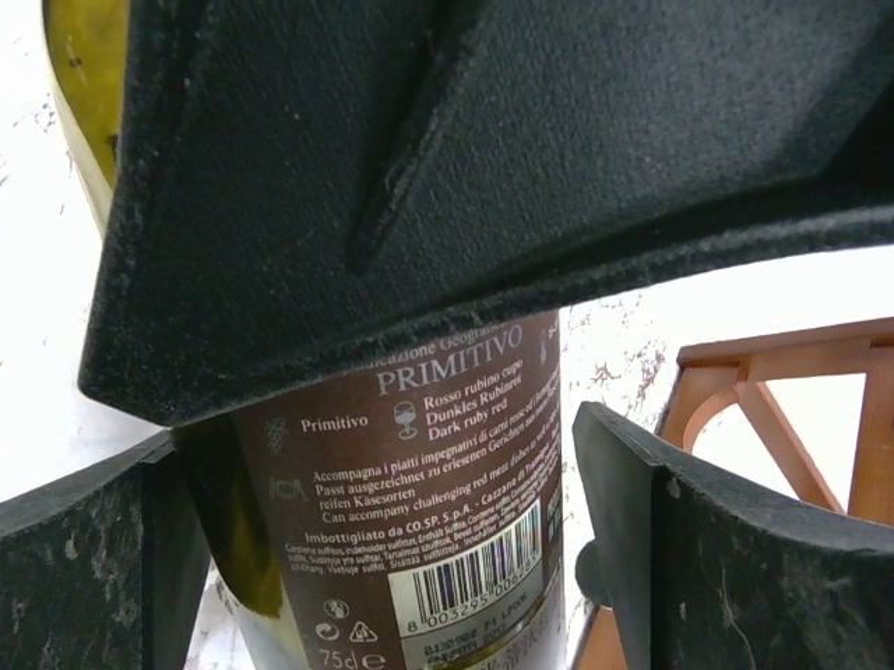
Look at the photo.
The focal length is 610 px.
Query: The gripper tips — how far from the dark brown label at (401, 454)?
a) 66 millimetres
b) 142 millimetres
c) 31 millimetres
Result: a) 66 millimetres
